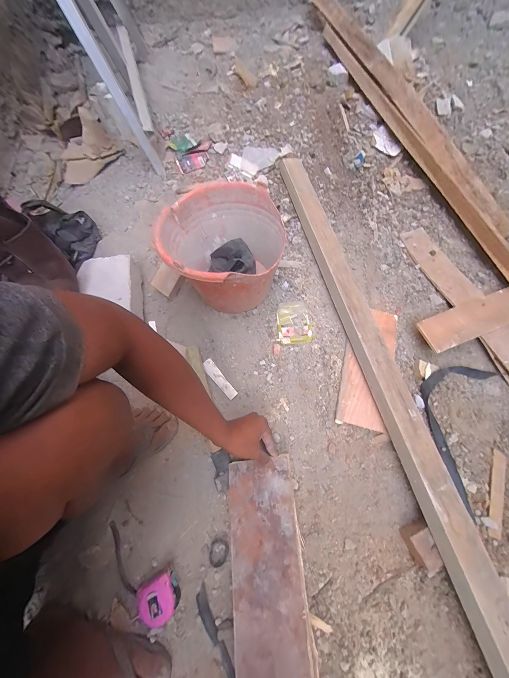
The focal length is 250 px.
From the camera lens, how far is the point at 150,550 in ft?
1.582

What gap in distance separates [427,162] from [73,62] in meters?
1.748

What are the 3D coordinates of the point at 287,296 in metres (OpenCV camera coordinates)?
(0.089, -0.114, 0.674)

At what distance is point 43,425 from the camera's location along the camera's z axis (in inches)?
6.46

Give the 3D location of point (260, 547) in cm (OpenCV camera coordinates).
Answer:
(1.1, 36.9, 44.4)

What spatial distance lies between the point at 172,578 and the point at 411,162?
1.314 metres

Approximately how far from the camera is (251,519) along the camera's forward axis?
1.529 ft

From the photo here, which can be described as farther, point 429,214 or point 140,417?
point 429,214

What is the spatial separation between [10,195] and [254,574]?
133.0 cm

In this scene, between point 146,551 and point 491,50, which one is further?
point 491,50

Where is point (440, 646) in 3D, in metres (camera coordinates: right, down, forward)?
(0.317, 0.525, 0.428)

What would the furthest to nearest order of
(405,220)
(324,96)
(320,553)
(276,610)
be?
(324,96), (405,220), (320,553), (276,610)

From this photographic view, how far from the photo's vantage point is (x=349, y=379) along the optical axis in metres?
0.585

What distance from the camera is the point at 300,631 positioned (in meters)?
0.391

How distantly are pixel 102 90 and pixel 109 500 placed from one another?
1201 millimetres

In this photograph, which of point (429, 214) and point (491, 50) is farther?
point (491, 50)

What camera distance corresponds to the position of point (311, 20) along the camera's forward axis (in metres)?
1.191

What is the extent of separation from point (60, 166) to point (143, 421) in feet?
3.204

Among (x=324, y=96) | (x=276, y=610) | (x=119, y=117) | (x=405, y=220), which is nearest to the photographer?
(x=276, y=610)

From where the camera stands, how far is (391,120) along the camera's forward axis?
0.897m

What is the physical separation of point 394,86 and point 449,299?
2.714ft

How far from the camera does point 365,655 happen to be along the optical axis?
427 mm

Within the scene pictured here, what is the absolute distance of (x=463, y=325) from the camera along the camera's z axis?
600mm
